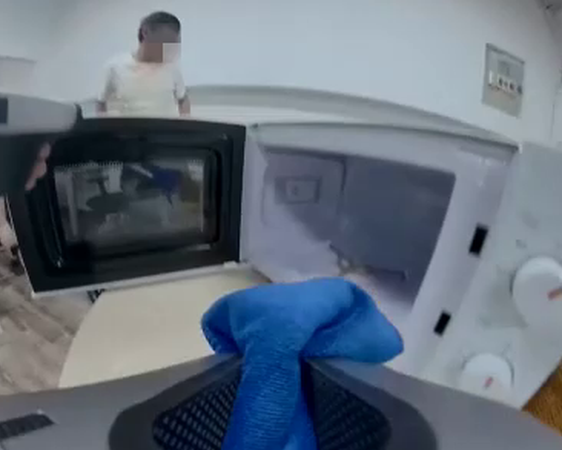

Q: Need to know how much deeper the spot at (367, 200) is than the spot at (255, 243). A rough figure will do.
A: Around 4 inches
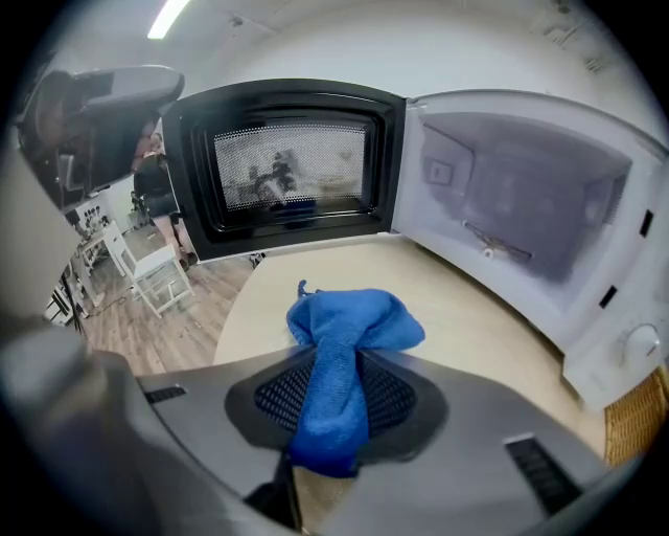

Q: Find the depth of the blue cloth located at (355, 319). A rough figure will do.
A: Around 4 inches
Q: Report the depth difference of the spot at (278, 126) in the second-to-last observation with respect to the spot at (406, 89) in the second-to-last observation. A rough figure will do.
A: Around -50 inches
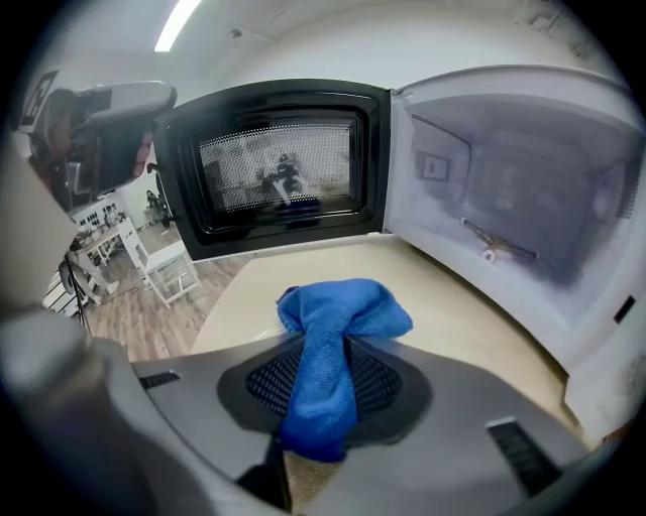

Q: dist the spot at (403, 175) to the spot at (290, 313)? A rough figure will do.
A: Around 10 inches
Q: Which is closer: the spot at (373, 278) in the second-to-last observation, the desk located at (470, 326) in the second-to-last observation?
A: The desk located at (470, 326) in the second-to-last observation
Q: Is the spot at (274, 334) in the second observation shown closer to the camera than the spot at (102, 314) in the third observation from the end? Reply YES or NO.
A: YES
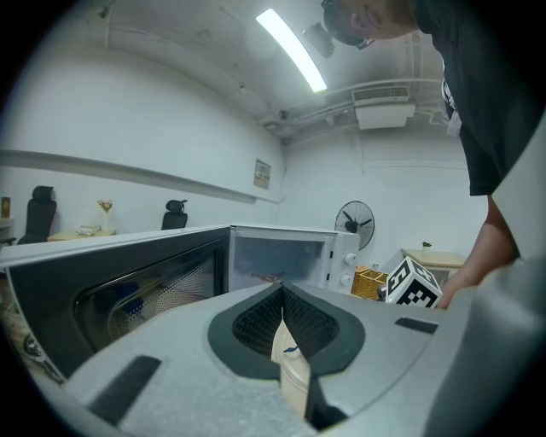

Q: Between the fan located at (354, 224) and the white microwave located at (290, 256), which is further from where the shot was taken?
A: The fan
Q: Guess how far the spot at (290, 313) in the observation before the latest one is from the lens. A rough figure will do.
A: Around 5 inches
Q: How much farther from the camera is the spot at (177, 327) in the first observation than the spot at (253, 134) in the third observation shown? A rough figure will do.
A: 4 inches
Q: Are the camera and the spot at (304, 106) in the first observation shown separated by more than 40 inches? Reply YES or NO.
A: YES
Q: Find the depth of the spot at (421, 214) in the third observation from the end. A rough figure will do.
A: Around 11 inches
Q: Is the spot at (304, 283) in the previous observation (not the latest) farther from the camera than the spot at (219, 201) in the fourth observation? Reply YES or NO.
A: NO
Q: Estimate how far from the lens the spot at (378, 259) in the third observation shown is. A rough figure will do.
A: Around 9 inches
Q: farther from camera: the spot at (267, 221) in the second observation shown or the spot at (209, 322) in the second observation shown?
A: The spot at (209, 322) in the second observation shown
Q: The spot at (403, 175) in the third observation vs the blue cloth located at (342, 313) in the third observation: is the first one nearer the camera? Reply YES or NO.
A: NO
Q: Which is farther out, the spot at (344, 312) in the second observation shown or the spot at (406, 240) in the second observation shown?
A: The spot at (406, 240) in the second observation shown
